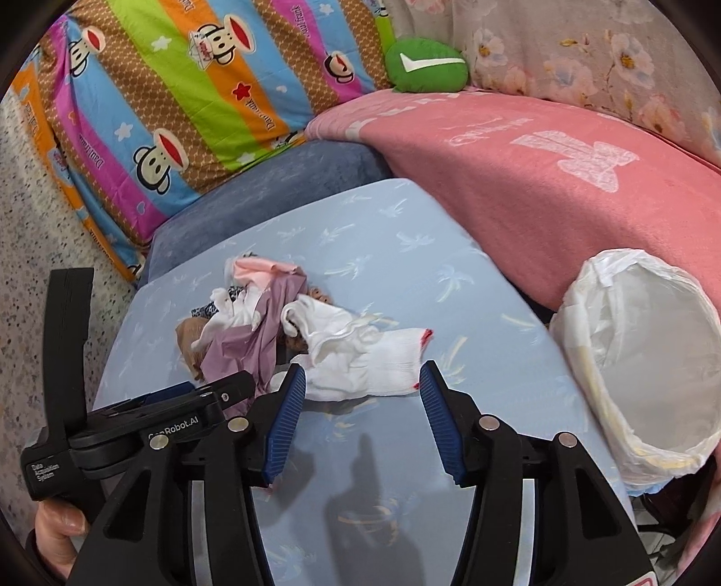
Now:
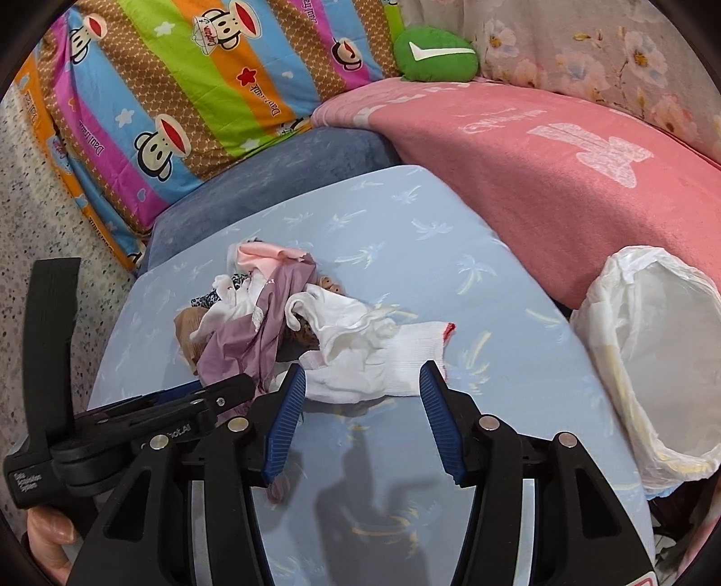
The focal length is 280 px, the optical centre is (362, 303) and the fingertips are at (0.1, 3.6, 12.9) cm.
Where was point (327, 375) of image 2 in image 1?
[314, 376]
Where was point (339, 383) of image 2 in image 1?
[325, 383]
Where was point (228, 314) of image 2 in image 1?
[227, 323]
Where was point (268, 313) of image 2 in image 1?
[267, 316]
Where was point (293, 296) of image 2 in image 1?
[287, 304]
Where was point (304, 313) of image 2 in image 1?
[296, 321]
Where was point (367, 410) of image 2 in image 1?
[352, 409]
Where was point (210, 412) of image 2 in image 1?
[218, 405]
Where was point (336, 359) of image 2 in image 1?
[323, 361]
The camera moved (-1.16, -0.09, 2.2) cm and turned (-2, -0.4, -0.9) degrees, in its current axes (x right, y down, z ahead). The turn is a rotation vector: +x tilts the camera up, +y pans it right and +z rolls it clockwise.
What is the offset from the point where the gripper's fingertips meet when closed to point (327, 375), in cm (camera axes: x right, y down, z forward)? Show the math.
Match in image 1: (314, 376)
Lens distortion: small
With the camera's turn undone = (314, 376) rotated by (2, 0.4, 0.9) degrees = (315, 365)
Shift in x = 315 - 327 = -12 px
Pixels from centre = 315 - 362 = -47 px
Depth = (focal length * move right - pixels from centre * move ahead) / shift = (280 * (-1.16) - (-47) * 2.2) / (-12) = (-324.8 - (-103.4)) / (-12) = -221.4 / (-12) = 18.4 cm
Right of the camera: about -2.4 cm
Down from the camera: about 4.9 cm
From the fingertips = (right, down, depth) - fingertips = (-2.4, 4.9, 18.4) - (0.1, 3.6, 12.9) = (-2.5, 1.3, 5.5) cm
Between the fingers? no
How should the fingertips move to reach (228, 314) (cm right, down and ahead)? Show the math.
Match in image 1: (227, 323)
Lens distortion: small
With the camera's turn undone = (227, 323) rotated by (2, 0.4, 0.9) degrees = (229, 311)
Shift in y = 311 - 314 = -3 px, too small to triangulate
Depth: about 22.3 cm
Right of the camera: about -11.6 cm
Down from the camera: about 1.0 cm
From the fingertips = (right, down, depth) - fingertips = (-11.6, 1.0, 22.3) - (0.1, 3.6, 12.9) = (-11.7, -2.6, 9.4) cm
Between the fingers? no
